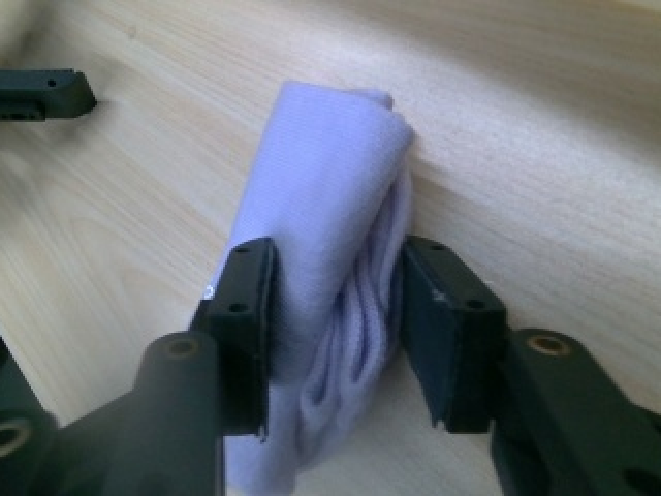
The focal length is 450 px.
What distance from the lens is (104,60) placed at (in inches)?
7.36

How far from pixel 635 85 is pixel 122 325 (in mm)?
164

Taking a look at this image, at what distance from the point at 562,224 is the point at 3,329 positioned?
227 millimetres

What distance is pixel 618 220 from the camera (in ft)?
0.309

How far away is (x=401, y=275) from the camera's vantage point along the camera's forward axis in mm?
94

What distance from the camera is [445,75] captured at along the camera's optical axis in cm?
11.4

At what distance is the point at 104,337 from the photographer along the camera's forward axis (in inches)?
6.44

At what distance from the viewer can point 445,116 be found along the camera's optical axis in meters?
0.113

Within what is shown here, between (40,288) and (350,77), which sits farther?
(40,288)

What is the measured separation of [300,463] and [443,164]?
0.076 meters

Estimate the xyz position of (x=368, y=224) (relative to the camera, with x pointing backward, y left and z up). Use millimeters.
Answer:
(-88, -7, 5)

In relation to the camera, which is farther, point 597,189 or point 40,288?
point 40,288

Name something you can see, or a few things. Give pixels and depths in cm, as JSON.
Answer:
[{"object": "rolled lilac cloth", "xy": [335, 197], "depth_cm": 8.5}]

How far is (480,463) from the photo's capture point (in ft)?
0.329

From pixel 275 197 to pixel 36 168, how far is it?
17.0 centimetres

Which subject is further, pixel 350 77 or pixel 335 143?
pixel 350 77

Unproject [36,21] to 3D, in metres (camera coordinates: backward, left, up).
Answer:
(-0.220, 0.153, 0.118)

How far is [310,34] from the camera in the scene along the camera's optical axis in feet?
0.445
